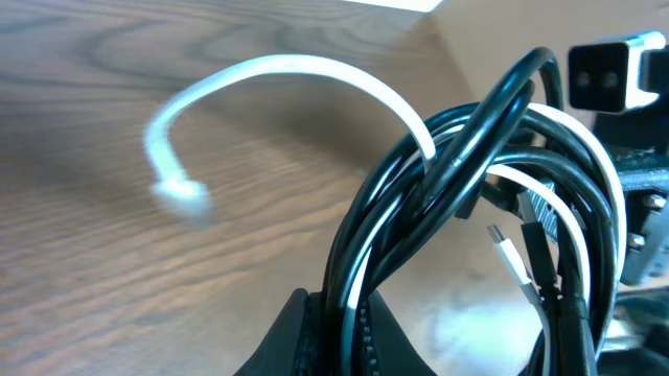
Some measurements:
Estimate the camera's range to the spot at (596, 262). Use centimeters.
That's 10.5 centimeters.

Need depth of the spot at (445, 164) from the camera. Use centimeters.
I'd say 7.8 centimeters.

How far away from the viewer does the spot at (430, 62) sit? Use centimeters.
78.0 centimeters, roughly.

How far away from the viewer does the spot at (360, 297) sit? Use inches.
About 3.2 inches from the camera.

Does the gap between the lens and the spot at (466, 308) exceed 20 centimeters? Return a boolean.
true

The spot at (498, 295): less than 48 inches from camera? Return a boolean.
true

